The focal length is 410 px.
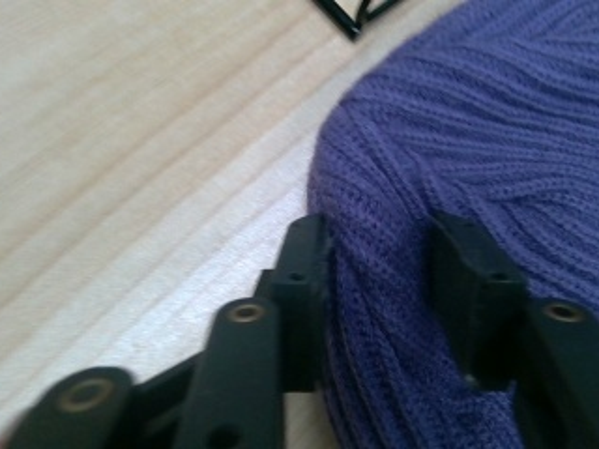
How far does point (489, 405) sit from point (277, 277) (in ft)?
0.186

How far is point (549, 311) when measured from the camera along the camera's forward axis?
0.209 feet

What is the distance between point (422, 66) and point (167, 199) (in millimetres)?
80

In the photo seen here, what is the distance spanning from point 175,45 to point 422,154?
87mm

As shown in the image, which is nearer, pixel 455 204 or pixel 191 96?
pixel 455 204

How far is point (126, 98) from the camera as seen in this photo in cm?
13.0

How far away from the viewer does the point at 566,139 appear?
0.106 meters

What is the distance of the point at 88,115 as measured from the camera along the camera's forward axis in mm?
129

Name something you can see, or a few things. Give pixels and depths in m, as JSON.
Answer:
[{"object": "purple ribbed knit beanie", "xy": [549, 141], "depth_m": 0.105}]

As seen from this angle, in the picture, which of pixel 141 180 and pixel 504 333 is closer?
pixel 504 333

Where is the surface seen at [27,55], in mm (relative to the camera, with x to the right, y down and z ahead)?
(-83, -52, 133)

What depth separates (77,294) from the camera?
11.8cm

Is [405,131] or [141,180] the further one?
[141,180]

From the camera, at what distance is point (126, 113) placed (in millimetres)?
129

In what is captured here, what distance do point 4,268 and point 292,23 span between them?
0.112 meters

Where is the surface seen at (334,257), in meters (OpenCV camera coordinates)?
(0.008, 0.008, 0.094)

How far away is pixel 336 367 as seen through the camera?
90mm

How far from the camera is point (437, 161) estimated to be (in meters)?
0.101
